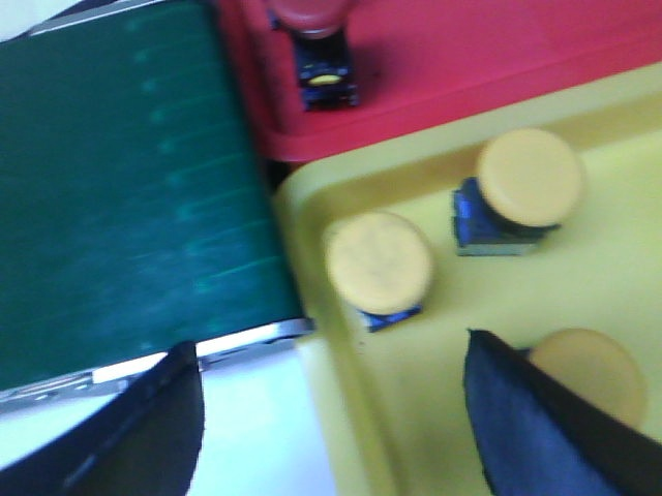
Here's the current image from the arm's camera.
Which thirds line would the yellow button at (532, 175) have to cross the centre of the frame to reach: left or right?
left
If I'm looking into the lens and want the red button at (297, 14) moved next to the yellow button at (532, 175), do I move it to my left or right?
left
